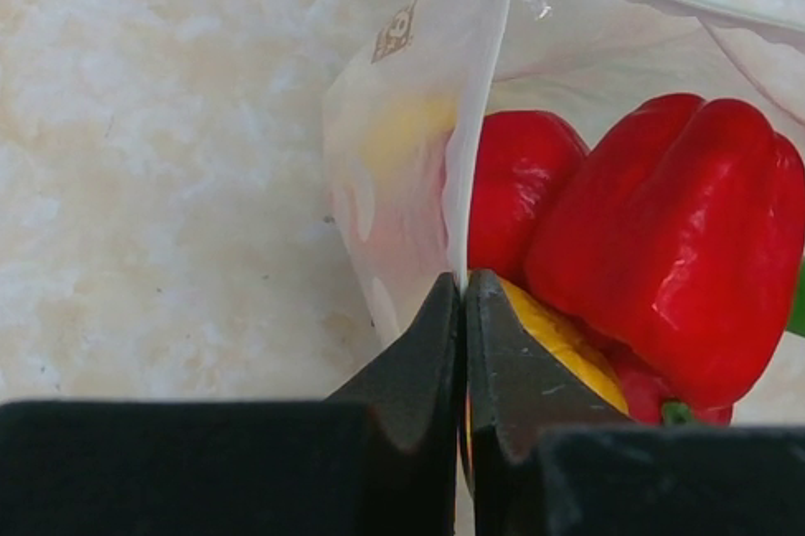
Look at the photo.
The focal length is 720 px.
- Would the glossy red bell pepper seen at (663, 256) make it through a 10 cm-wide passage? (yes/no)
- yes
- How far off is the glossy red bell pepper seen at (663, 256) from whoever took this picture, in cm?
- 19.4 cm from the camera.
